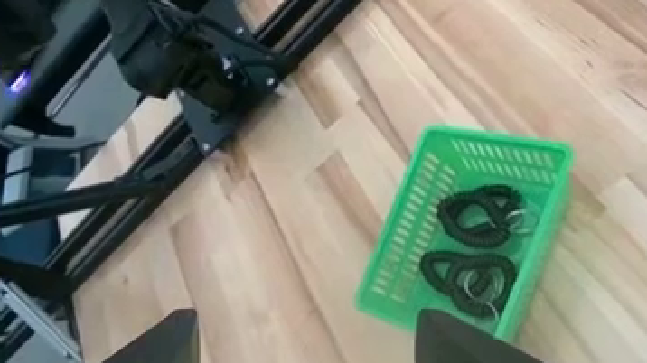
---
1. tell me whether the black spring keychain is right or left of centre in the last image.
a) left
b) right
b) right
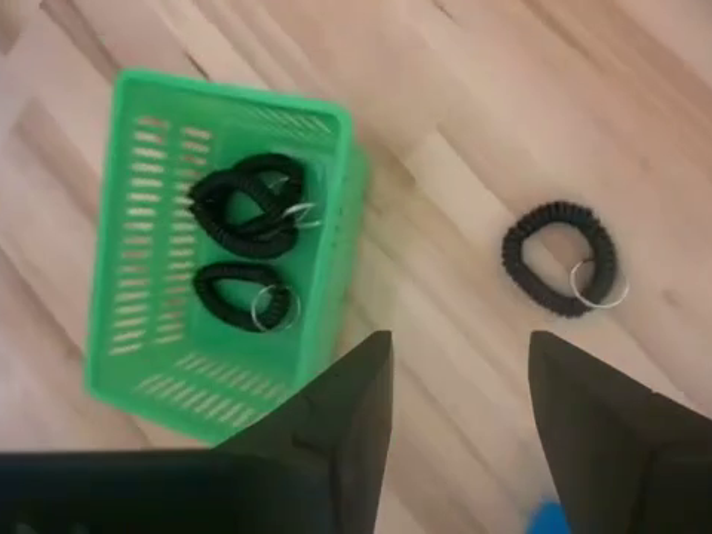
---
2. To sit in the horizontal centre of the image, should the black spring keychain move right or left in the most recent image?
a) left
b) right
a) left
